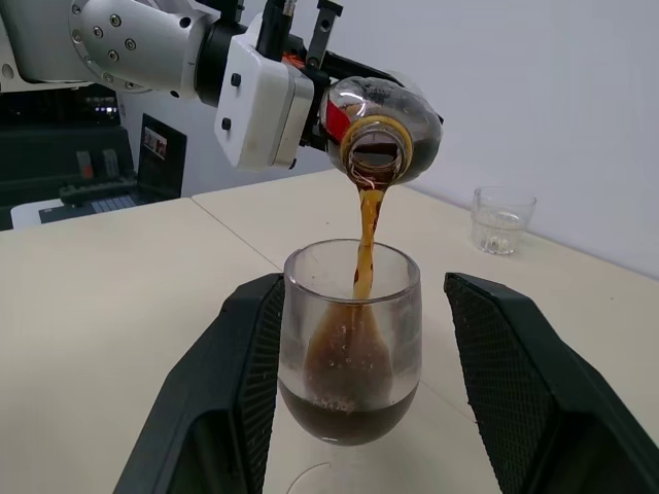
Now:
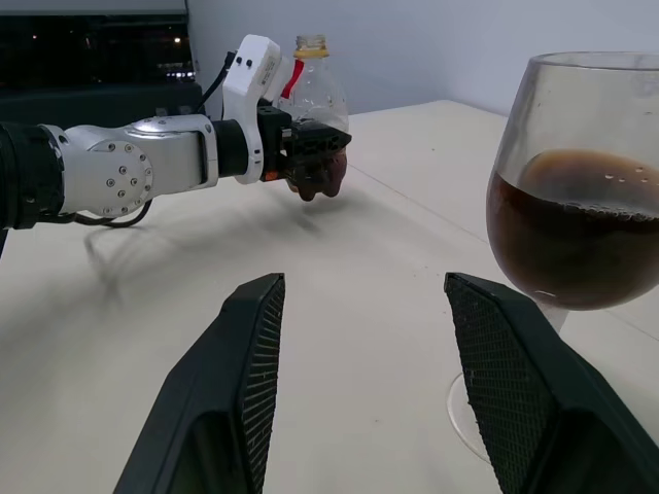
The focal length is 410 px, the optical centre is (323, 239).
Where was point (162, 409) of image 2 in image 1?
on the gripper
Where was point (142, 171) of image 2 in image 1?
moved
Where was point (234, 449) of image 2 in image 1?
on the gripper
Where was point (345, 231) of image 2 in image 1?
hidden
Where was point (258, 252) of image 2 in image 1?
[174, 328]
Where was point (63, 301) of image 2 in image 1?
out of view
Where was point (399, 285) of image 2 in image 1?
hidden
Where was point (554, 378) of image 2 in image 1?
on the gripper
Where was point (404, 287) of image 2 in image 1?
hidden
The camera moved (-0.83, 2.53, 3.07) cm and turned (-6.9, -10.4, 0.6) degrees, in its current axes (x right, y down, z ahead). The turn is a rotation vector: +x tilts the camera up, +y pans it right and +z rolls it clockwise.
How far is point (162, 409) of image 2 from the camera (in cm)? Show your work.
In image 1: it moves with the camera, so can't triangulate
Depth ≈ 6.1 cm
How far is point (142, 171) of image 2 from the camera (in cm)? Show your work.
In image 1: it moved, so can't triangulate
Depth ≈ 30.2 cm
